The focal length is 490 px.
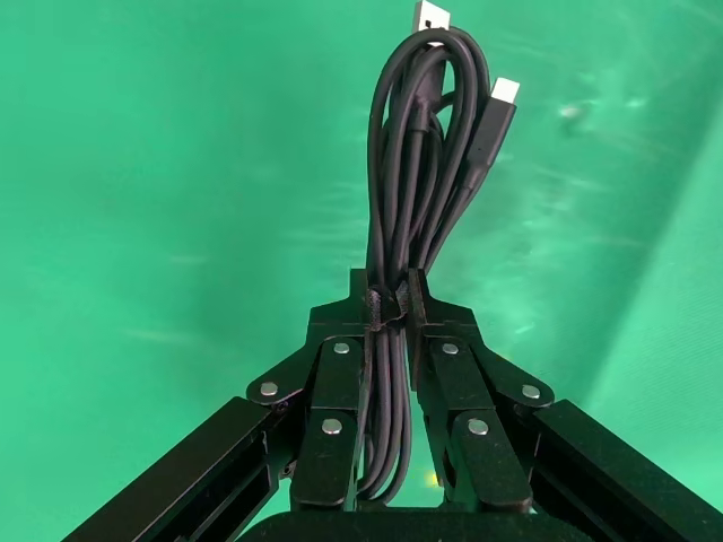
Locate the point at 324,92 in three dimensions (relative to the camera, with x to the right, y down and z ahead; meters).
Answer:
(-0.017, -0.083, 0.228)

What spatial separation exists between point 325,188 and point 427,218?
0.290ft

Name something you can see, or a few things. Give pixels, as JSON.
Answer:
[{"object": "data cable", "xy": [423, 148]}]

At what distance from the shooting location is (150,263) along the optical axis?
0.246m

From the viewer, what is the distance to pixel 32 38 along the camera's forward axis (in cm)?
23.4

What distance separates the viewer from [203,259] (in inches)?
9.58

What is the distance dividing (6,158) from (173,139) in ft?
0.280

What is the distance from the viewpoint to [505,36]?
218 mm

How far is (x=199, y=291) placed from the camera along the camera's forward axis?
0.245m

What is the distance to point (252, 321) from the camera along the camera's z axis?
0.244 meters

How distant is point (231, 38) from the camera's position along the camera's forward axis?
229 millimetres

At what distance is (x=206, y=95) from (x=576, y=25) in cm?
17.1

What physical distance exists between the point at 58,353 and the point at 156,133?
12.5cm

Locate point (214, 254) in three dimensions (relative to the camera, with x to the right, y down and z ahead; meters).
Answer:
(-0.073, -0.008, 0.243)

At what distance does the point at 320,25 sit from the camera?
0.225 meters
